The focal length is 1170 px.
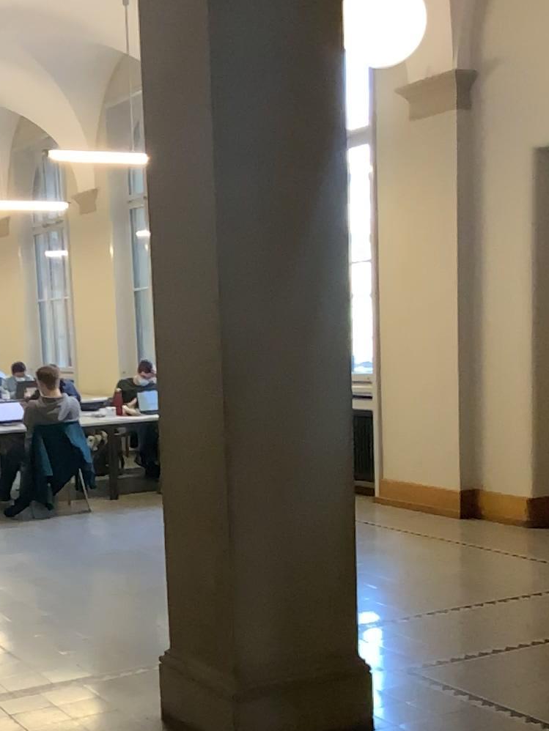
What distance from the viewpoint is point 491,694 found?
4.60m

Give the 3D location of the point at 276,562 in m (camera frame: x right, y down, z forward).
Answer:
(0.01, 0.70, 4.13)

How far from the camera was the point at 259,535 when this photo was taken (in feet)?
13.5

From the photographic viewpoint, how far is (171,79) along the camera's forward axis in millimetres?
4136

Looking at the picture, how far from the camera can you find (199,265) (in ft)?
13.2

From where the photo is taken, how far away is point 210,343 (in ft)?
13.4

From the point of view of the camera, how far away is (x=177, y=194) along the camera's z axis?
159 inches

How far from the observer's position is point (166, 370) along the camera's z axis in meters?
4.13

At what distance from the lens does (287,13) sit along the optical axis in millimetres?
4138

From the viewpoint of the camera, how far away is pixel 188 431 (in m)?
4.13
